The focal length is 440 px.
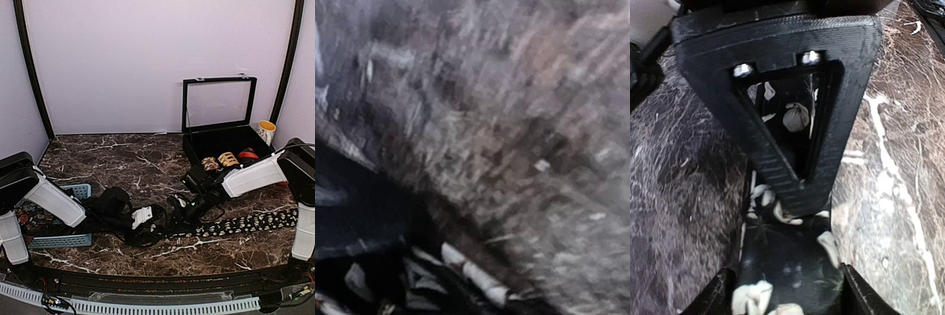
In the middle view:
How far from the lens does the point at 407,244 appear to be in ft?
0.314

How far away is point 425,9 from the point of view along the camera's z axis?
7.6cm

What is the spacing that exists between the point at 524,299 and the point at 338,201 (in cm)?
4.5

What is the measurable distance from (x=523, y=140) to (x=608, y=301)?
0.029 meters

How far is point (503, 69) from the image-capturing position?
67 mm

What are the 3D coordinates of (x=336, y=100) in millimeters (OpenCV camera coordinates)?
(-38, -16, 119)

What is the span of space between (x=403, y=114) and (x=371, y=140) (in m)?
0.021

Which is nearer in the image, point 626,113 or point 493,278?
point 626,113

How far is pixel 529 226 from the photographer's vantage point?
0.075 meters

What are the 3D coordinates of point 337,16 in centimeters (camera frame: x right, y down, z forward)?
(-3.3, -3.5, 10.3)

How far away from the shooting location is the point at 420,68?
0.274 ft

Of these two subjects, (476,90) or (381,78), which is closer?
(476,90)

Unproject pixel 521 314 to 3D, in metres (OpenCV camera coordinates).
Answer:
(0.009, 0.030, 0.080)

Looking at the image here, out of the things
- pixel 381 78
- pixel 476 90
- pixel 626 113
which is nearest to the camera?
pixel 626 113

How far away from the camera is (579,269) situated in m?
0.069

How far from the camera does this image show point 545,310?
3.13 inches

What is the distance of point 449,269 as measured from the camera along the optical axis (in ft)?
0.306

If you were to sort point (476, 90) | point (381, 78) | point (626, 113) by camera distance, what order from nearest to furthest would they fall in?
point (626, 113) < point (476, 90) < point (381, 78)

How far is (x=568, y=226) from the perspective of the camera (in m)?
0.068

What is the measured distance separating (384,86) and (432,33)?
24 millimetres

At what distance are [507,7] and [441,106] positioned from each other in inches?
1.04

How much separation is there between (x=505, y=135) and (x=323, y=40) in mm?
68

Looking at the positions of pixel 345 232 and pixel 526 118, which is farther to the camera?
pixel 345 232
